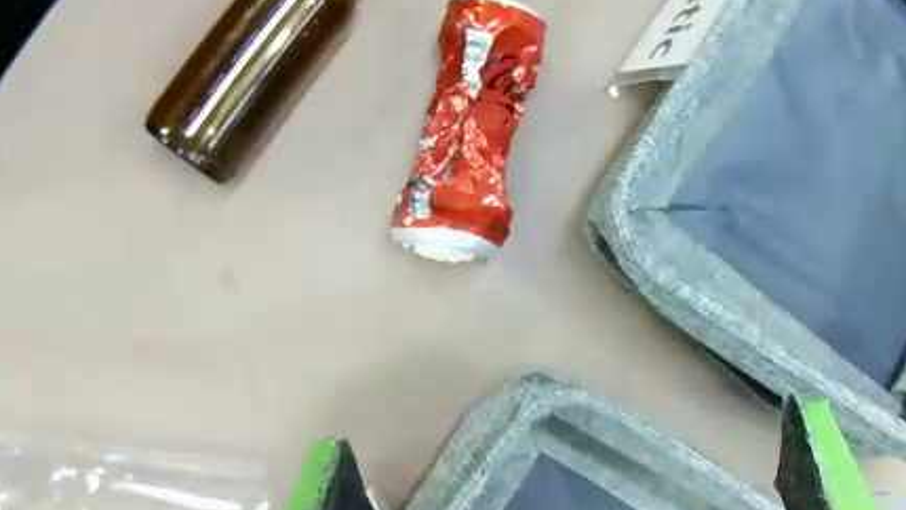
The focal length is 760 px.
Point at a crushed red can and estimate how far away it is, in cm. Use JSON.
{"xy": [456, 216], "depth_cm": 33.9}
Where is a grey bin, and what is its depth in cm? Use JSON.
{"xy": [867, 186], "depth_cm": 40.9}
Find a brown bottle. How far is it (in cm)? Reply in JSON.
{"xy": [245, 74], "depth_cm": 33.4}
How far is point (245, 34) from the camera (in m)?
0.334
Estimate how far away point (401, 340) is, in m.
0.374
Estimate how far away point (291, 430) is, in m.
0.361
